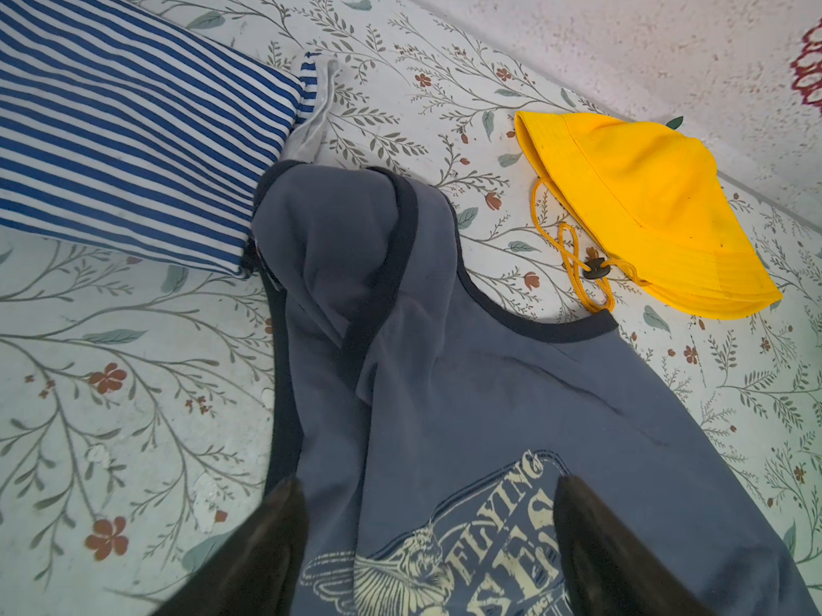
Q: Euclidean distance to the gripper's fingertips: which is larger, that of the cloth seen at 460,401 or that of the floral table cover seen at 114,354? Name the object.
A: The floral table cover.
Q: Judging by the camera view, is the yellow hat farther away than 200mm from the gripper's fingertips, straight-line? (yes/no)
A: Yes.
